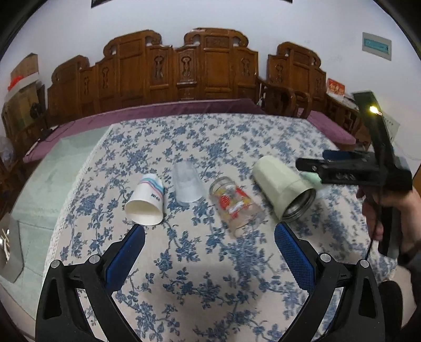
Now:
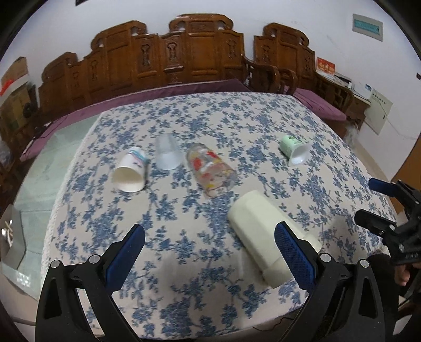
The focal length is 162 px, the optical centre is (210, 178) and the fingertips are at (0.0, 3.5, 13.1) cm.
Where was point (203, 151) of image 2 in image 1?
[231, 188]
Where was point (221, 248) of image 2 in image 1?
[247, 291]
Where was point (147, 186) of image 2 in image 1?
[164, 219]
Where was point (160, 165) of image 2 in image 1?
[179, 197]
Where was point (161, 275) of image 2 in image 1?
[183, 319]
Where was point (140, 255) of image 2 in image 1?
[159, 297]
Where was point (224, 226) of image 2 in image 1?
[250, 268]
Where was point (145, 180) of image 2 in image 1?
[163, 214]
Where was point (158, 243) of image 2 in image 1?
[180, 286]
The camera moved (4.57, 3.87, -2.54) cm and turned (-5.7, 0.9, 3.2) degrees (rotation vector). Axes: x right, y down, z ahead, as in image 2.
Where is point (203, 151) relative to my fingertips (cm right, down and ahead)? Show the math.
Same point in image 1: (231, 188)
Lens distortion: small
Corrected for the turn = (231, 188) rotated by (5.7, -0.9, -3.2) degrees = (228, 171)
Parallax in x = 228 - 203 = 25 px
Pixels from centre = 228 - 210 = 18 px
Depth = (focal length · move right - pixels from centre · move ahead) / parallax = (162 · 4.57 - 18 · (-2.54)) / 25 = (740.34 - (-45.72)) / 25 = 786.06 / 25 = 31.4 cm
Right of the camera = (x - centre x) · depth / focal length = (203 - 210) · 31.4 / 162 = -1.4 cm
Down from the camera = (y - centre y) · depth / focal length = (151 - 178) · 31.4 / 162 = -5.2 cm
Offset = (right, down, depth) - fingertips = (-1.4, -5.2, 31.4) - (0.0, 3.5, 13.1) = (-1.4, -8.7, 18.3) cm
If I closed now, would that point be between the fingertips? no
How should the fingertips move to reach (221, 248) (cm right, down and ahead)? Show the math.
Same point in image 1: (247, 291)
Lens distortion: too large to triangulate
Depth by eye ≈ 24.6 cm
Right of the camera ≈ 1.8 cm
Down from the camera ≈ 11.4 cm
Offset = (right, down, depth) - fingertips = (1.8, 11.4, 24.6) - (0.0, 3.5, 13.1) = (1.8, 7.9, 11.5) cm
If I closed now, would that point be between the fingertips? no
